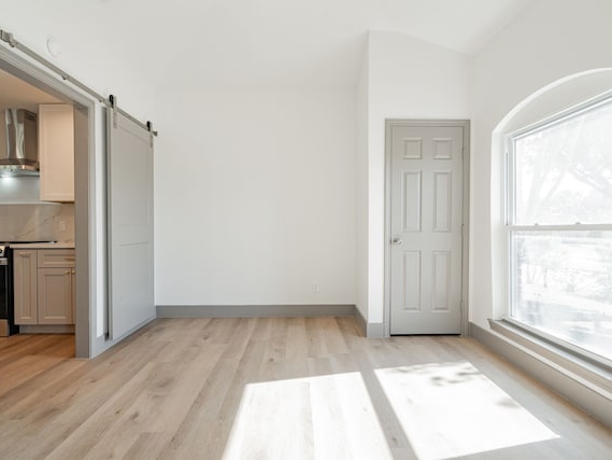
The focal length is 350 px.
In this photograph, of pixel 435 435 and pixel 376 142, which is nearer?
pixel 435 435

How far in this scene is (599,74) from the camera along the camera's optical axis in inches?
86.4

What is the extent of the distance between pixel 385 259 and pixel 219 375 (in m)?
1.95

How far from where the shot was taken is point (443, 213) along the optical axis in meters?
3.68

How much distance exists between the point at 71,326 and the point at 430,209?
4050mm

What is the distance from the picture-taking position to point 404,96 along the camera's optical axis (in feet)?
11.9

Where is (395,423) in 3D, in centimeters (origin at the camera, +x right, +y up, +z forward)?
(51, -111, 203)

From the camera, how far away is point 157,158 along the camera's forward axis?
4.47 meters

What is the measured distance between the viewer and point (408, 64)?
3.61m

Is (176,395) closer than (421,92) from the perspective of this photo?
Yes

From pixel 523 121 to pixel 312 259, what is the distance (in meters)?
2.66

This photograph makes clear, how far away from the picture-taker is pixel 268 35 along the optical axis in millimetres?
3509

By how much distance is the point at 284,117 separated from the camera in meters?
4.50

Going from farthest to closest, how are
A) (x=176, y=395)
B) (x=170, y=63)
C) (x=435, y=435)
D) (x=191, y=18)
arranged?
(x=170, y=63) → (x=191, y=18) → (x=176, y=395) → (x=435, y=435)

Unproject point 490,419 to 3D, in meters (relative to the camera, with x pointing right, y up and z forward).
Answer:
(1.08, -1.11, 2.07)

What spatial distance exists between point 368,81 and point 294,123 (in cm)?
120

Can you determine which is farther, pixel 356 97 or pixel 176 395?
pixel 356 97

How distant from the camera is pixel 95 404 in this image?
2.25m

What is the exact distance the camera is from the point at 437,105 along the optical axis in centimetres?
364

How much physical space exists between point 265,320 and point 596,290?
3.23 metres

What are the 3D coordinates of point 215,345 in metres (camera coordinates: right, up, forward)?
(-0.88, -1.12, 3.41)

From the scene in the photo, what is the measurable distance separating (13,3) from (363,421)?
3.37m

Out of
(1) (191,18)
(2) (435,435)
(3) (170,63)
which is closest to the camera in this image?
(2) (435,435)
